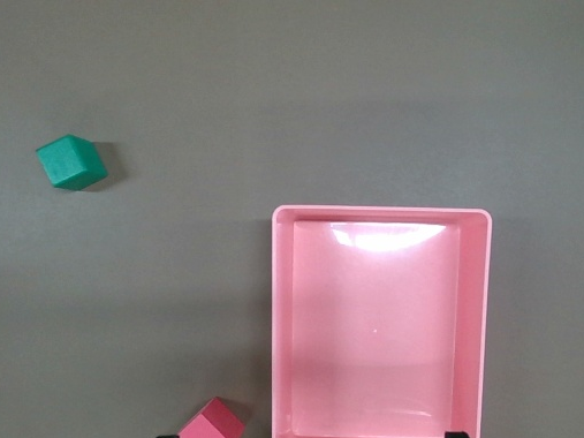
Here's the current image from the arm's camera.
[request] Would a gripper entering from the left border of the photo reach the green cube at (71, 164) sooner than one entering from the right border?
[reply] Yes
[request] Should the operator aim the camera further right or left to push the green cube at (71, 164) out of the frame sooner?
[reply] Right
